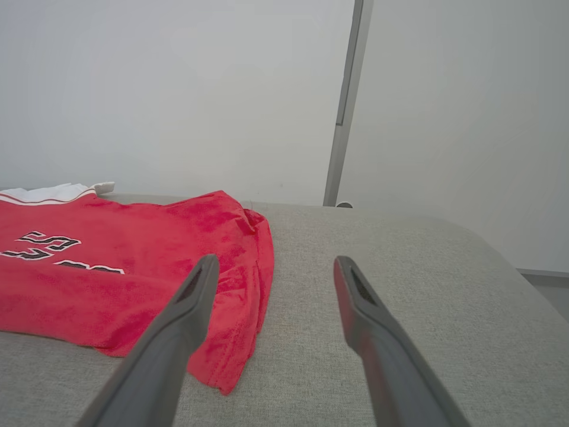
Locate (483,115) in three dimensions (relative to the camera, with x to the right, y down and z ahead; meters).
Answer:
(0.428, -0.209, 0.647)

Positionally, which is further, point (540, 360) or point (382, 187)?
point (382, 187)

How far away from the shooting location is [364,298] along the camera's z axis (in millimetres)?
88

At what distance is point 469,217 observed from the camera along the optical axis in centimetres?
75.3

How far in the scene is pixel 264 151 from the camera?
0.62 meters

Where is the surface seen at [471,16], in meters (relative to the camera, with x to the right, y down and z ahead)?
(0.352, -0.369, 0.572)

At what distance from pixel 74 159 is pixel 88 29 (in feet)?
0.86

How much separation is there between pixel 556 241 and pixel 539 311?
65.9cm

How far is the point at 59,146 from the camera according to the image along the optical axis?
24.28 inches

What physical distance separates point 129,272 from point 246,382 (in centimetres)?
15.2

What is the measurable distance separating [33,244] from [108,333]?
178mm

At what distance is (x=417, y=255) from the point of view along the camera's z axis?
358mm

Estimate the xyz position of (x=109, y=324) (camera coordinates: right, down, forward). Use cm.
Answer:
(-12.6, 8.0, 19.9)

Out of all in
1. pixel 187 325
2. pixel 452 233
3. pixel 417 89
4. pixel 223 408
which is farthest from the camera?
pixel 417 89

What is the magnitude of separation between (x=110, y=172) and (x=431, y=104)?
0.71 meters

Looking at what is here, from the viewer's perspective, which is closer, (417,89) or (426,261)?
(426,261)

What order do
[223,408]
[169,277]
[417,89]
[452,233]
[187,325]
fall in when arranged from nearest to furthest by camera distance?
[187,325], [223,408], [169,277], [452,233], [417,89]

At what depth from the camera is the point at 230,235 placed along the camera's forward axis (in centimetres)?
30.8

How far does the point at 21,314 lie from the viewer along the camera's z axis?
202mm

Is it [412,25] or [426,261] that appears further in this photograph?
[412,25]

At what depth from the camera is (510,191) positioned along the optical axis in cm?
71.9

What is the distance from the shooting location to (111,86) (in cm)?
56.3

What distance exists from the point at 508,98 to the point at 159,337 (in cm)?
80.1
